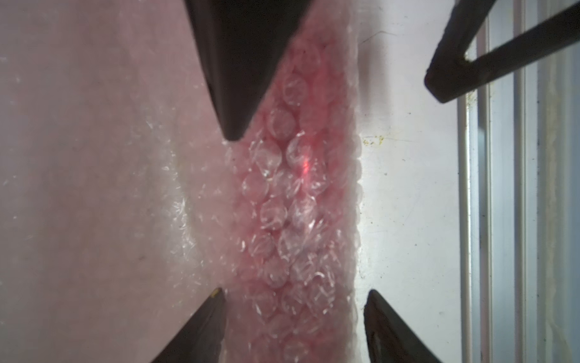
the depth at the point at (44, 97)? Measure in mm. The point at (44, 97) sits about 107 mm away.
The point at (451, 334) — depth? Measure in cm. I'd say 14.9 cm.
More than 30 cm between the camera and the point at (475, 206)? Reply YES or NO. NO.
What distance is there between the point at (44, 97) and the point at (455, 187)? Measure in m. 0.241 m
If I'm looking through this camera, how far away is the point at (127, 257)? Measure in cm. Roughly 11.6 cm from the viewpoint.
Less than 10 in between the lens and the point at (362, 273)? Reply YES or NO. YES.
